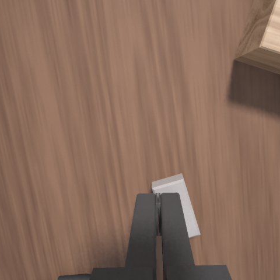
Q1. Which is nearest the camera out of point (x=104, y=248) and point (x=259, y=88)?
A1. point (x=259, y=88)

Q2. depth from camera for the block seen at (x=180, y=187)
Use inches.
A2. 7.0 in

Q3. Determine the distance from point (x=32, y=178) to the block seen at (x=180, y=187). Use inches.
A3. 4.5 in

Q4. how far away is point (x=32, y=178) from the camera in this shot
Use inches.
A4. 7.9 in

